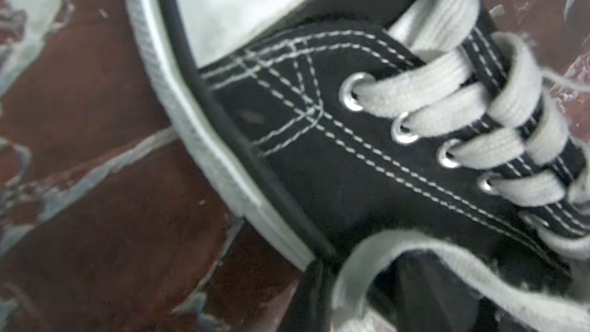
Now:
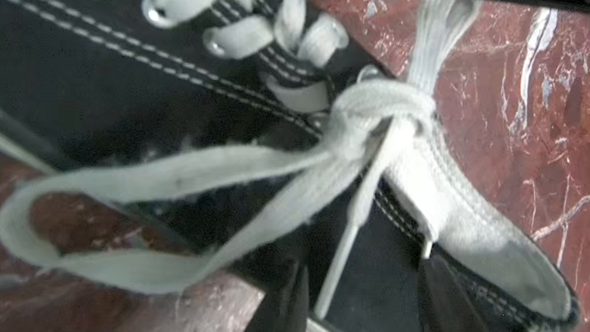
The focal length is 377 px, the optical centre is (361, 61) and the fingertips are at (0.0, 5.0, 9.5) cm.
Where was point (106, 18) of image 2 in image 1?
[408, 162]
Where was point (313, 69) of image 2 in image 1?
out of view
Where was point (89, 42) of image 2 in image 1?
[393, 182]
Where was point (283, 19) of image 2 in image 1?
[583, 183]
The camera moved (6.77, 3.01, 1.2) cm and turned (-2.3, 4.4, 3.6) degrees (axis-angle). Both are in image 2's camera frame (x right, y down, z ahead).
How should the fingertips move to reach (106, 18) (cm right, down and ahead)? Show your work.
Same point in image 1: (408, 162)
Lens distortion: small
Corrected for the turn = (408, 162) rotated by (2.3, -4.4, -3.6) degrees = (384, 143)
Disparity in x = 384 - 106 = 278 px
Pixels from centre = 384 - 361 = 23 px
Depth = (focal length · move right - pixels from centre · move ahead) / disparity = (377 · 6.77 - 23 · 1.2) / 278 = (2552.29 - 27.6) / 278 = 2524.69 / 278 = 9.1 cm
Right of the camera = (x - centre x) · depth / focal length = (106 - 361) · 9.1 / 377 = -6.2 cm
Down from the camera = (y - centre y) · depth / focal length = (18 - 61) · 9.1 / 377 = -1.0 cm
From the fingertips = (right, down, depth) - fingertips = (-6.2, -1.0, 9.1) - (0.0, 5.0, 9.5) = (-6.2, -6.0, -0.4) cm
Would closing now pinch that exact spot? no
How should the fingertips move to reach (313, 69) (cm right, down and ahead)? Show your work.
Same point in image 1: out of view, so can't triangulate
Estimated depth ≈ 9.2 cm
Right of the camera = (x - centre x) · depth / focal length = (313 - 361) · 9.2 / 377 = -1.2 cm
Down from the camera = (y - centre y) · depth / focal length = (69 - 61) · 9.2 / 377 = 0.2 cm
From the fingertips = (right, down, depth) - fingertips = (-1.2, 0.2, 9.2) - (0.0, 5.0, 9.5) = (-1.2, -4.8, -0.3) cm
Would closing now pinch that exact spot? no
